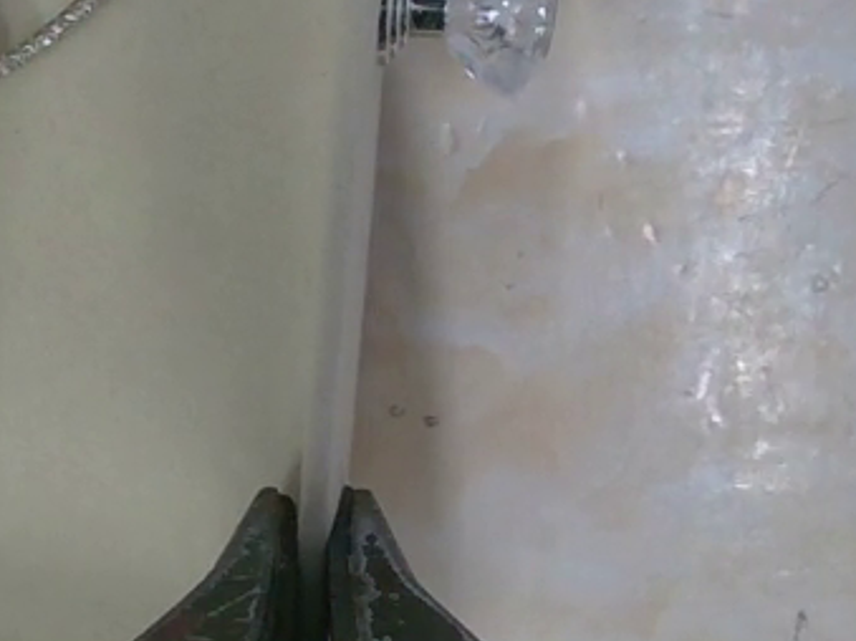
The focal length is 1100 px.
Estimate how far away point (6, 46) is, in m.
0.152
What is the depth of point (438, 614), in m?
0.100
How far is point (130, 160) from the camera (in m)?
0.154
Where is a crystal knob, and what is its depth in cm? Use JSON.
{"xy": [486, 8], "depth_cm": 14.5}
